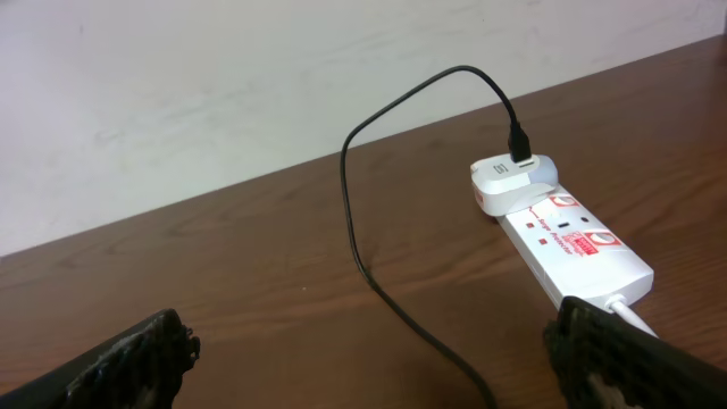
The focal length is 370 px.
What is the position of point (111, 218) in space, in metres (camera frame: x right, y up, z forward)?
(-0.447, -0.029, 0.658)

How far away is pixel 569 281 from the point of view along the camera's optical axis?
25.0 centimetres

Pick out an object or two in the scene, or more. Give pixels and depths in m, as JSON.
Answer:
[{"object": "charger", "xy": [514, 184], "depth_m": 0.316}]

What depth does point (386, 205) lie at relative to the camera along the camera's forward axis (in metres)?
0.44

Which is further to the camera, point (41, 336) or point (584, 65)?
point (584, 65)

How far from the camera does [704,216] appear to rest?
11.50 inches

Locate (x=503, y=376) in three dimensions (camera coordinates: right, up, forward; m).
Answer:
(0.092, -0.111, 0.234)

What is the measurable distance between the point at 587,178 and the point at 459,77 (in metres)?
0.27

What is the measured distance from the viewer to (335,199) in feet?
1.59

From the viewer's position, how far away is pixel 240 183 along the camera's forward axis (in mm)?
632

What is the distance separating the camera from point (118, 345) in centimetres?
7.3

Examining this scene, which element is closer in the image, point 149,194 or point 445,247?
point 445,247

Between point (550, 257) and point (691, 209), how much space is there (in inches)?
5.48

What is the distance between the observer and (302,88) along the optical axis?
557mm

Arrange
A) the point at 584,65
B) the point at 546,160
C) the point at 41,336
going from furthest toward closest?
the point at 584,65, the point at 41,336, the point at 546,160

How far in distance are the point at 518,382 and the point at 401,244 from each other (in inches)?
6.66

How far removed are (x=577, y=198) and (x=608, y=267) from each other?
0.12 meters

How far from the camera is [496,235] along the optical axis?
1.113 ft
